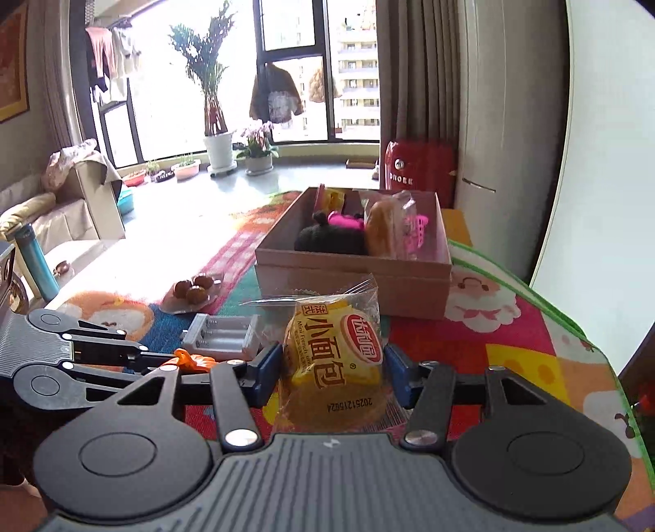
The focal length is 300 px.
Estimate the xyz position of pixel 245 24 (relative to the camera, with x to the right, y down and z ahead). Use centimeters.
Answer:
(-87.6, -250.4, 220.0)

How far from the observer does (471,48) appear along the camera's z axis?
69.1 centimetres

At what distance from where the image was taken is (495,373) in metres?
0.079

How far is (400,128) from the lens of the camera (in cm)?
108.0

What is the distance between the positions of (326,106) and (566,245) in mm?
2733

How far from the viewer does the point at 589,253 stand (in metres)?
0.503

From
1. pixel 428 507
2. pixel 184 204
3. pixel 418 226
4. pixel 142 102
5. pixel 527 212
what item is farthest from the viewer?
pixel 142 102

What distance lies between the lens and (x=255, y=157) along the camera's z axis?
2660mm

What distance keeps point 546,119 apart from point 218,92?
9.799 feet

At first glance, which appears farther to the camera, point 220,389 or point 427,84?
point 427,84

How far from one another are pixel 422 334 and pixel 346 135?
2975mm

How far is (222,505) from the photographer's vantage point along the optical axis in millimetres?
37

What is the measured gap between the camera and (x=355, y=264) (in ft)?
0.962

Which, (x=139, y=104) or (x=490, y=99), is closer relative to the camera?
(x=490, y=99)

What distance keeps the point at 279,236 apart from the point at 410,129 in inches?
38.34

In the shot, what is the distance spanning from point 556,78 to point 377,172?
1.836m

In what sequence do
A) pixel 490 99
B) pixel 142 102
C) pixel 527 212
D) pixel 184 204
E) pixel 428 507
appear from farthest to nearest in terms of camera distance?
pixel 142 102, pixel 184 204, pixel 527 212, pixel 490 99, pixel 428 507

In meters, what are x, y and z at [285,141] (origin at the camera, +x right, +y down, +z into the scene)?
(-0.499, -1.417, 2.995)

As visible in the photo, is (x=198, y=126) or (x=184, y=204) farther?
(x=198, y=126)

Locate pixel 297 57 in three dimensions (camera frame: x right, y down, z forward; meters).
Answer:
(-0.338, -2.101, 2.404)

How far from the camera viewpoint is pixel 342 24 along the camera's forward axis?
2170 millimetres

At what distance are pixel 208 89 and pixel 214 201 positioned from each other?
4.211 feet

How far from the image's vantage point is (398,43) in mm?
887
